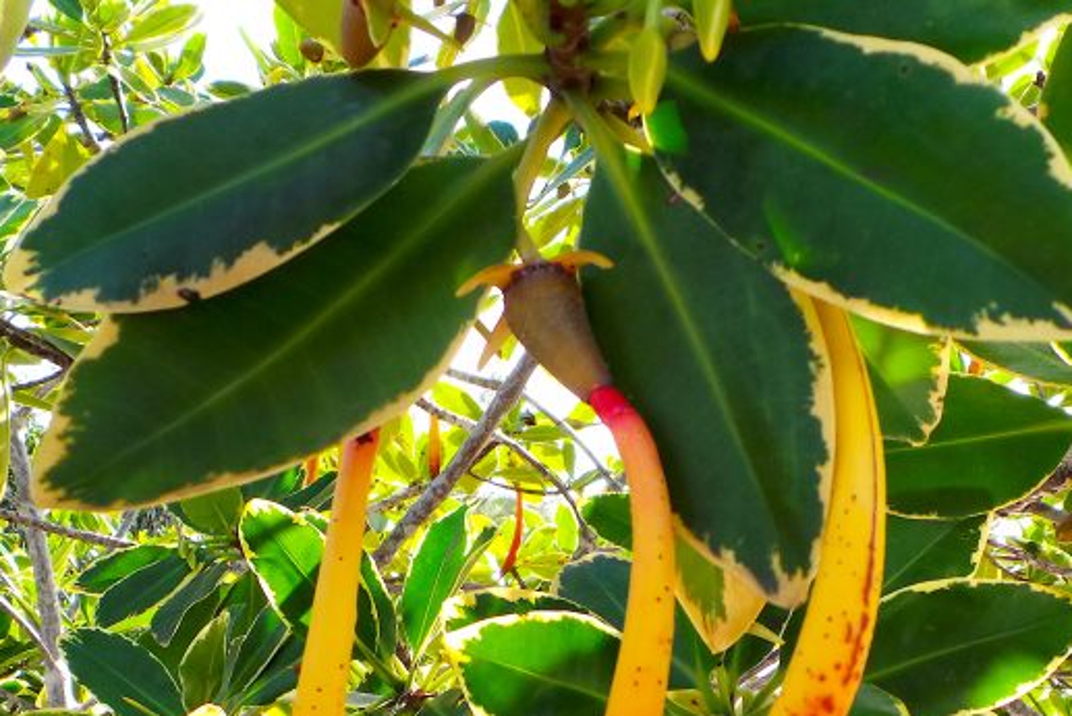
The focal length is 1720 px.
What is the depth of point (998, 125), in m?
0.329
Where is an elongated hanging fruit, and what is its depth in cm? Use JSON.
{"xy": [629, 687], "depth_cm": 30.6}
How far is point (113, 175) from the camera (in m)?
0.351
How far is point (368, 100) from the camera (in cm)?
36.8
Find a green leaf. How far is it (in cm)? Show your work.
Position in the image: (280, 349)
Endpoints: (40, 494), (513, 212)
Apparent span = sqrt((513 - 40)**2 + (494 - 212)**2) = 551 px
Physical span ~ 11.3 cm
Distance from the camera = focal length * physical span / apparent span = 1720 * 11.3 / 551 = 35.3 cm
